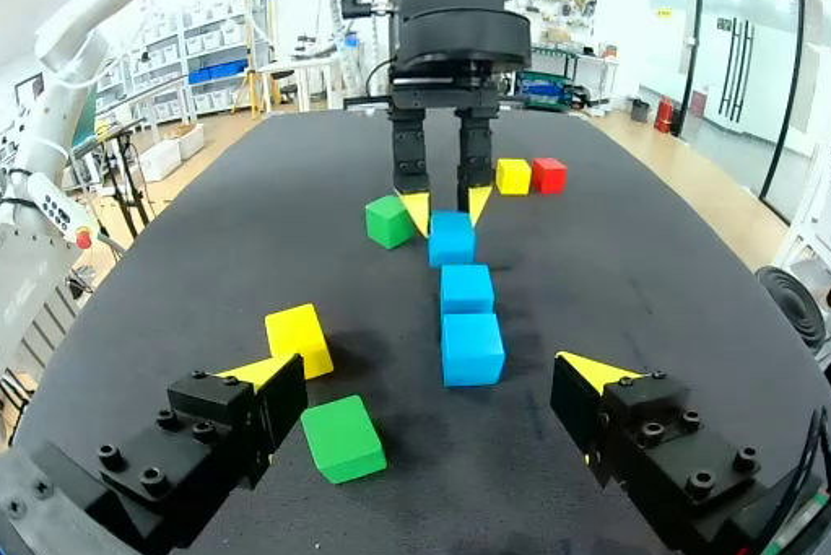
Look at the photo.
Q1. The green cube @ x=342, y=437 and the yellow cube @ x=295, y=334: which of them is farther from the lens? Reply in plain English.
A1. Of the green cube @ x=342, y=437 and the yellow cube @ x=295, y=334, the more distant from the viewpoint is the yellow cube.

Q2. What's the range from the camera to the uncovered end blue cube @ x=472, y=345? No need to be exact. Reply in plain English.
A2. The uncovered end blue cube @ x=472, y=345 sits 7 inches from the camera.

Q3. 0.6 inches wide hole, the uncovered end blue cube @ x=472, y=345 pass or not
(Y/N)
A3. N

